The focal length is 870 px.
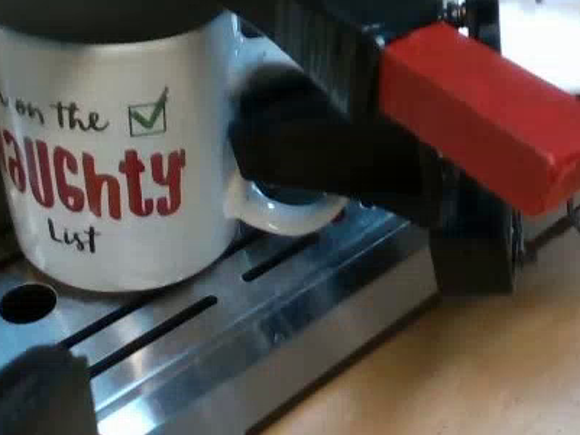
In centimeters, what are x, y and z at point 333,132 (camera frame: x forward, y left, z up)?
(26.2, -1.3, 2.6)

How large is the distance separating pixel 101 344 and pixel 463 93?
176mm

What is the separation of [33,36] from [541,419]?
9.15 inches

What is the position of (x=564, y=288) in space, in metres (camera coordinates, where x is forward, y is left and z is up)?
(0.394, -0.126, -0.033)

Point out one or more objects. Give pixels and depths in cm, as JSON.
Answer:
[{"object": "mug", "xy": [106, 132], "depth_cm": 27.0}, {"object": "red-ended holder", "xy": [466, 103], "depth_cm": 16.7}]

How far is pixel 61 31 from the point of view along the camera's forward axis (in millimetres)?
268

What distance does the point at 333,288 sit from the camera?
32.4 centimetres

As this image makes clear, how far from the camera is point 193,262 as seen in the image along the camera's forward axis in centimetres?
31.7

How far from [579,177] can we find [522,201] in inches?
0.45

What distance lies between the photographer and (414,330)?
37.6cm

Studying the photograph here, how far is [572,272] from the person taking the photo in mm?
402

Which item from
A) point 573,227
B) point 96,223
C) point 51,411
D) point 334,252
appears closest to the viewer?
point 51,411

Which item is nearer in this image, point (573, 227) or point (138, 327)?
point (138, 327)

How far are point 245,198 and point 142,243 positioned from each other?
3.8 centimetres

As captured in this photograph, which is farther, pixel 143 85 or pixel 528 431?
pixel 528 431

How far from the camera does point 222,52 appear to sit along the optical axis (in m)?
0.272

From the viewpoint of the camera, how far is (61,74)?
0.259 m

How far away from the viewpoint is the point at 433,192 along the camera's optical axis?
25.5 cm
